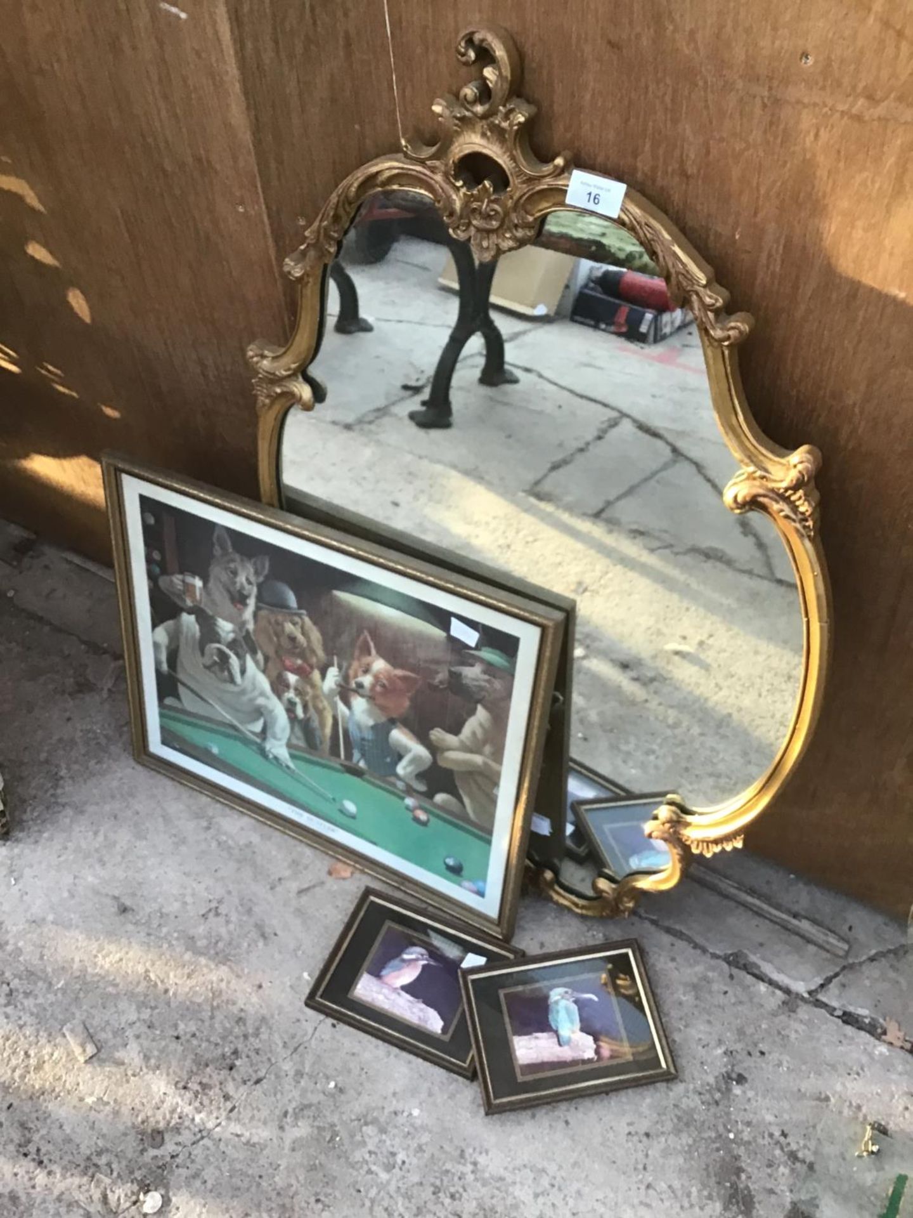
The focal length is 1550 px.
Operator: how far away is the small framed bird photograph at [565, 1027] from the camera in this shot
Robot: Approx. 5 ft
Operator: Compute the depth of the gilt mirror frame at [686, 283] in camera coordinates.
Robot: Approx. 4 ft
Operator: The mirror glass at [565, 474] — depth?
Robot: Approx. 5 ft
